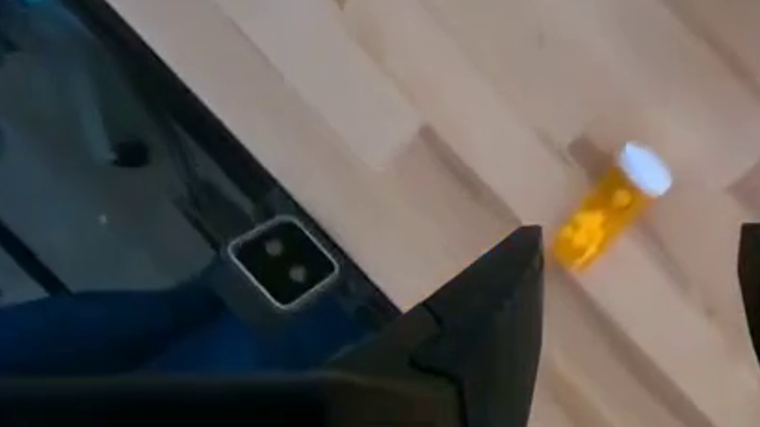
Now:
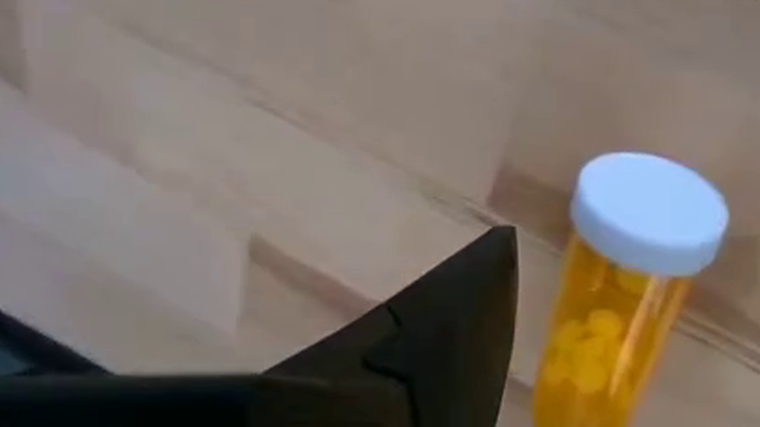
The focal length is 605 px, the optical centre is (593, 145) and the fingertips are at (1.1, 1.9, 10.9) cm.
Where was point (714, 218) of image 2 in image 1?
[667, 180]
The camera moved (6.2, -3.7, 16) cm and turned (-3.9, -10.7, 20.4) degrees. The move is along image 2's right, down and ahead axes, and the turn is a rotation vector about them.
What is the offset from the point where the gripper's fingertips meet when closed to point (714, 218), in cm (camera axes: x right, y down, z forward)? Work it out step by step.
In image 1: (667, 180)
Lens distortion: small
Corrected for the turn = (667, 180) rotated by (3.9, 10.7, -20.4) degrees = (784, 90)
Parallax in y = 90 − 218 = -128 px
Pixels from centre = 90 − 145 = -55 px
Depth = (focal length × move down − pixels from centre × move ahead) ÷ parallax = (605 × (-3.7) − (-55) × 16) ÷ (-128) = (-2238.5 − (-880)) ÷ (-128) = -1358.5 ÷ (-128) = 10.6 cm
Right of the camera = (x − centre x) × depth ÷ focal length = (714 − 593) × 10.6 ÷ 605 = 2.1 cm
Down from the camera = (y − centre y) × depth ÷ focal length = (218 − 145) × 10.6 ÷ 605 = 1.3 cm
Offset = (right, down, depth) − fingertips = (2.1, 1.3, 10.6) − (1.1, 1.9, 10.9) = (1.0, -0.6, -0.3) cm
If I closed now, would that point be between the fingertips? yes
